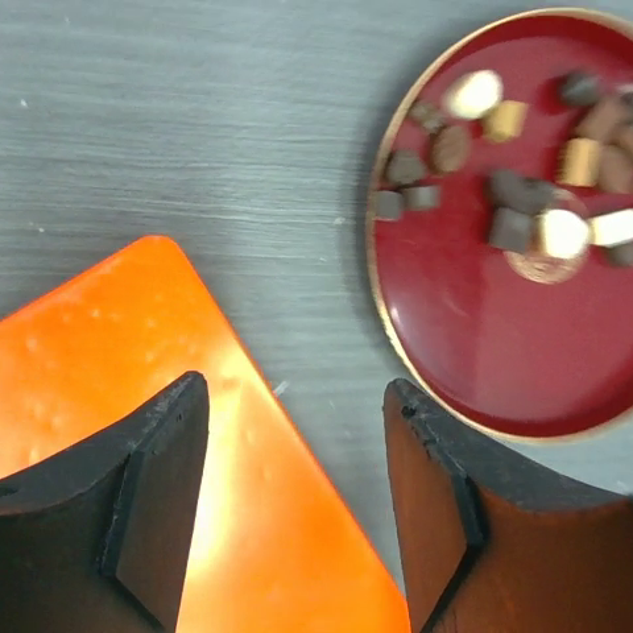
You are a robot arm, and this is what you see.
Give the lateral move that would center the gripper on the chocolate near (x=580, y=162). Looks like 7.8 in to the right.
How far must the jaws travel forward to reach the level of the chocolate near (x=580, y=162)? Approx. 10.2 in.
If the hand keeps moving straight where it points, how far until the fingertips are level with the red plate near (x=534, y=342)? Looks like 7.1 in.
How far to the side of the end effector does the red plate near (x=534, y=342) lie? Best guess: 7.0 in to the right.
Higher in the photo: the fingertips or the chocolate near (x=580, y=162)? The chocolate near (x=580, y=162) is higher in the photo.
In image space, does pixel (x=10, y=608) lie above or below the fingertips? Pixel (x=10, y=608) appears below the fingertips in the photo.
